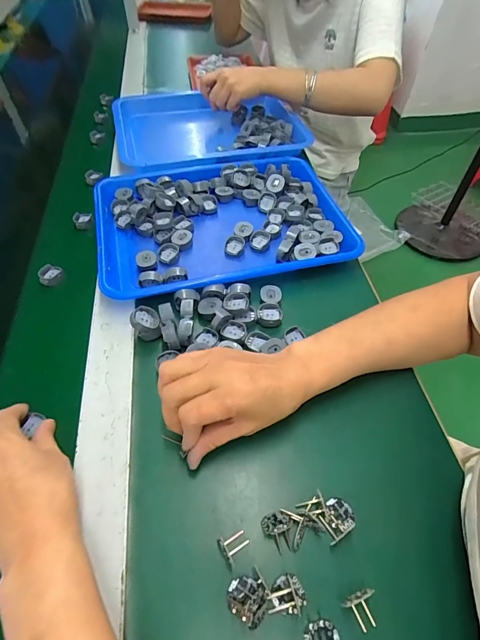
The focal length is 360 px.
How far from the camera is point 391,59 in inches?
24.70

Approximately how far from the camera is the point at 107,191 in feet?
1.75

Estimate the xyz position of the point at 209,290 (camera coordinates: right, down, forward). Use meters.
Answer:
(-0.035, -0.034, 0.420)

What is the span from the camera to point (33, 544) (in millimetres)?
237

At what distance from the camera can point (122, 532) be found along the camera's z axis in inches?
11.49

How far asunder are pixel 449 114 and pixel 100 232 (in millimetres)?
2528

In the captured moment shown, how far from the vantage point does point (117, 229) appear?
50.4 cm

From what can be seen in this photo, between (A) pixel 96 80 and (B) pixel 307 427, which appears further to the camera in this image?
(A) pixel 96 80

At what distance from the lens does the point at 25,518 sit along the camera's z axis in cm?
24.6

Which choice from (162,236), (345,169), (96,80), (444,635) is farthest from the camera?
(96,80)

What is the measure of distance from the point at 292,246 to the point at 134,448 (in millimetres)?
299

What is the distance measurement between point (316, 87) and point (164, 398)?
1.944ft

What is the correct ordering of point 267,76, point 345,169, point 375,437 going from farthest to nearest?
point 345,169, point 267,76, point 375,437

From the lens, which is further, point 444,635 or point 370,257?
point 370,257

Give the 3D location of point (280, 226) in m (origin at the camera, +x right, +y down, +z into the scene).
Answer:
(0.056, -0.130, 0.504)

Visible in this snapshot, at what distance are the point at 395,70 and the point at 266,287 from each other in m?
0.52

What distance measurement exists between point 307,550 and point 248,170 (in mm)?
506

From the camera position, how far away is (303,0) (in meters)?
0.73

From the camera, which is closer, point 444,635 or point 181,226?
point 444,635

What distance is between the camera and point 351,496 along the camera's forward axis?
309mm

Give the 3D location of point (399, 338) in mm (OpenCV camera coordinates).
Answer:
(151, 17, 344)

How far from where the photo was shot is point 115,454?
1.075ft

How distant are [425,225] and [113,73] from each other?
1.39 metres
